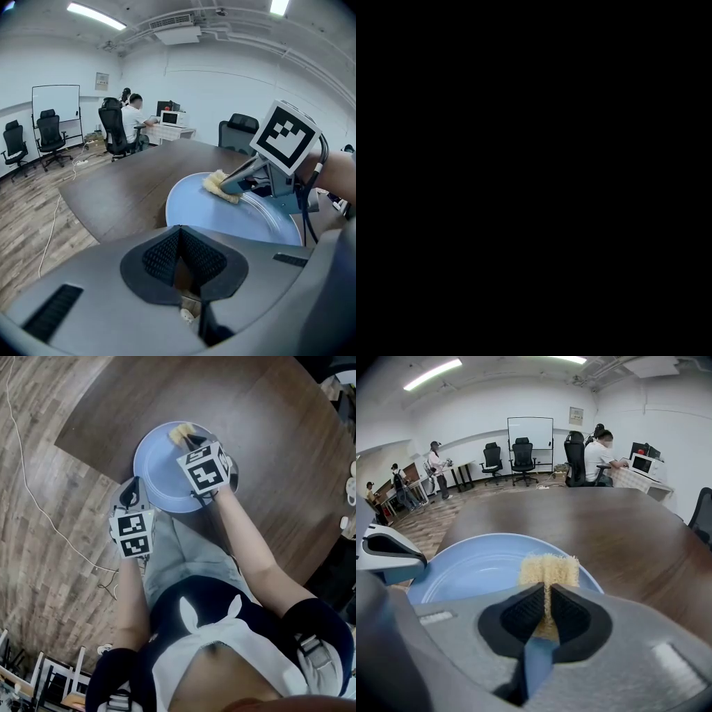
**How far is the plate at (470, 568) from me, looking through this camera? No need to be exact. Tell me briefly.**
Close to 15 centimetres.

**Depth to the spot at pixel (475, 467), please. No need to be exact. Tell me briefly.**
Depth: 284 centimetres.

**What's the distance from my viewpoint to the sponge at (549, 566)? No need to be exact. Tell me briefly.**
Approximately 12 centimetres.

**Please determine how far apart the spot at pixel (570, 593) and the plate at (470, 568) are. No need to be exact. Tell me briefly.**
14 centimetres

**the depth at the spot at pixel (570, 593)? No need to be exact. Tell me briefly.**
Estimated at 8 centimetres.

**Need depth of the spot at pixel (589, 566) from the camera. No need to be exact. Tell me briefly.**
About 14 centimetres from the camera.

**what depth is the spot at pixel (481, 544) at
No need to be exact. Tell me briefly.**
15 centimetres, roughly.

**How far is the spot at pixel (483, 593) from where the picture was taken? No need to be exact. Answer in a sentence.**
It's roughly 12 centimetres from the lens.

